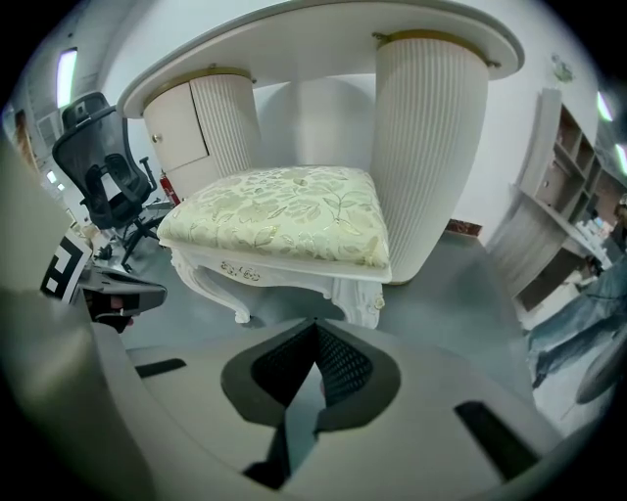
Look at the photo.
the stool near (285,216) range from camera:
13.5 cm
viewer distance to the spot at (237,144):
34.9 cm
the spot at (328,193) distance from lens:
16.2 cm
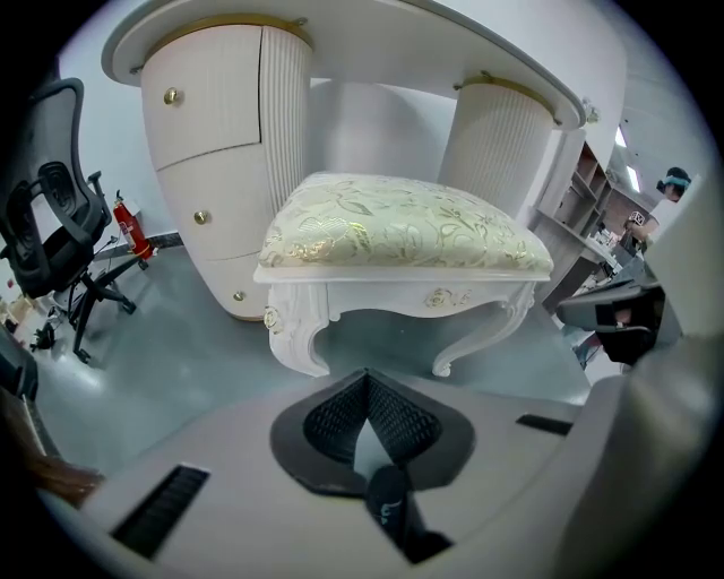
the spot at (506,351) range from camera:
51.4 cm
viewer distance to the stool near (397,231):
11.1 cm
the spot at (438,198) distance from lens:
16.5 cm
